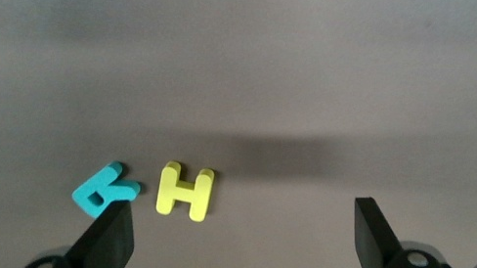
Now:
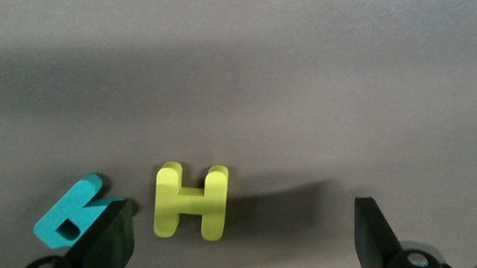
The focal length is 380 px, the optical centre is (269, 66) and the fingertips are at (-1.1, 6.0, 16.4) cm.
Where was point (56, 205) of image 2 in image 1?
[88, 181]
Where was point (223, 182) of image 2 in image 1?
[208, 183]
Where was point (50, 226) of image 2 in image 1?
[84, 194]
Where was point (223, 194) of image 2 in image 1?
[207, 191]
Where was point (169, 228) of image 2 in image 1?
[167, 208]
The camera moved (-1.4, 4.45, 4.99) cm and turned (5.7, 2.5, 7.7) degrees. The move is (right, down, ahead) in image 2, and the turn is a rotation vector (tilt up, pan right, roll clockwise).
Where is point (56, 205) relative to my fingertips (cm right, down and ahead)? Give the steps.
Match in image 1: (88, 181)
Lens distortion: small
Without the rotation = (88, 181) rotated by (-5.7, -2.5, -7.7) degrees = (80, 253)
Disparity in y = 253 - 205 = 48 px
Pixels from centre = 253 - 66 = 187 px
Depth = (focal length * move down - pixels from centre * move ahead) / disparity = (380 * 4.45 - 187 * 4.99) / 48 = (1691 - 933.13) / 48 = 757.87 / 48 = 15.8 cm
Right of the camera: about -9.0 cm
Down from the camera: about 5.9 cm
Offset = (right, down, depth) - fingertips = (-9.0, 5.9, 15.8) - (-1.1, 6.0, 16.4) = (-7.9, -0.1, -0.6) cm
Would closing now pinch that exact spot? no
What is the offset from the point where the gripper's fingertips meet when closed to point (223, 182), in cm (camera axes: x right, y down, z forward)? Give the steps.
Match in image 1: (208, 183)
Lens distortion: small
Without the rotation = (208, 183) rotated by (-5.7, -2.5, -7.7) degrees = (208, 235)
Disparity in y = 235 - 182 = 53 px
Pixels from centre = 235 - 66 = 169 px
Depth = (focal length * move down - pixels from centre * move ahead) / disparity = (380 * 4.45 - 169 * 4.99) / 53 = (1691 - 843.31) / 53 = 847.69 / 53 = 16.0 cm
Right of the camera = (x - centre x) * depth / focal length = (223 - 269) * 16.0 / 380 = -1.9 cm
Down from the camera = (y - centre y) * depth / focal length = (182 - 66) * 16.0 / 380 = 4.9 cm
Offset = (right, down, depth) - fingertips = (-1.9, 4.9, 16.0) - (-1.1, 6.0, 16.4) = (-0.8, -1.1, -0.4) cm
Would closing now pinch that exact spot? maybe
